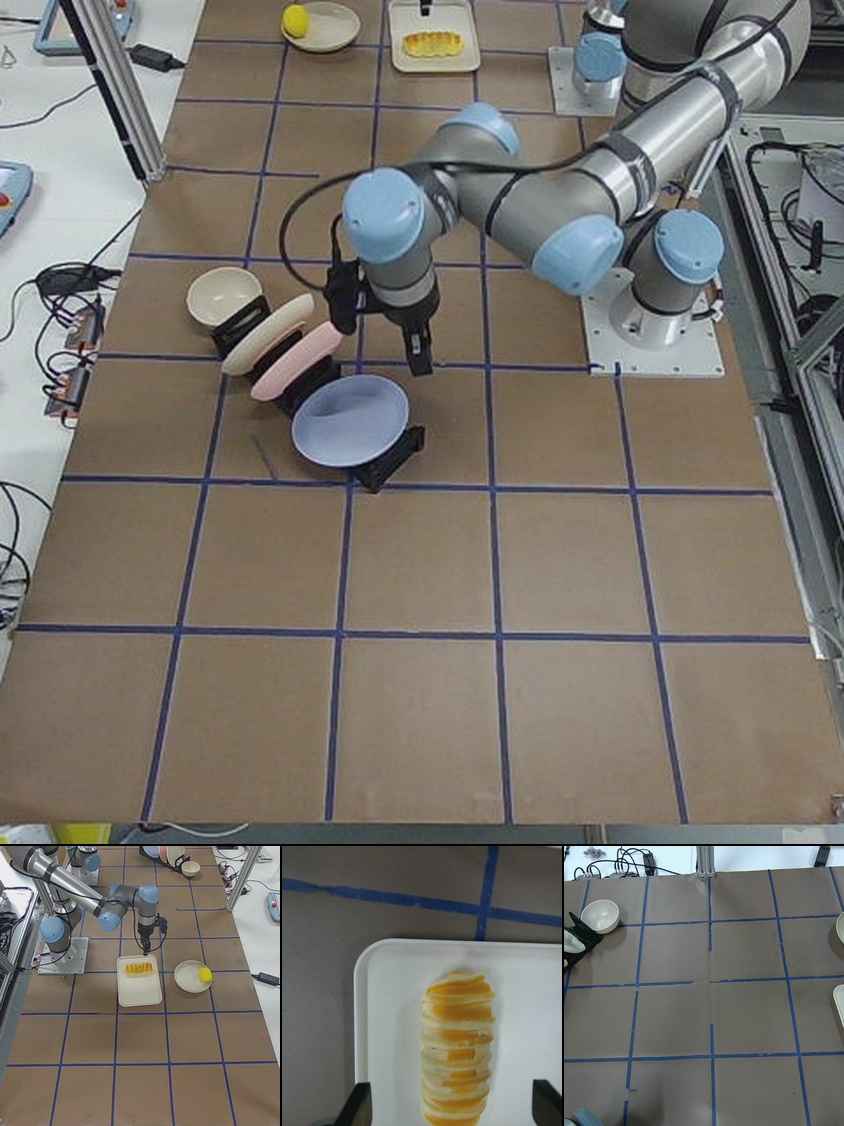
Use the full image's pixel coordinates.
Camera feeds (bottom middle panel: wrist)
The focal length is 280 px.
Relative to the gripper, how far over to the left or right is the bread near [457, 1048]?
right: 1.1 cm

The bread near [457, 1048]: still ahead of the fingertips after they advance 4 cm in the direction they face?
yep

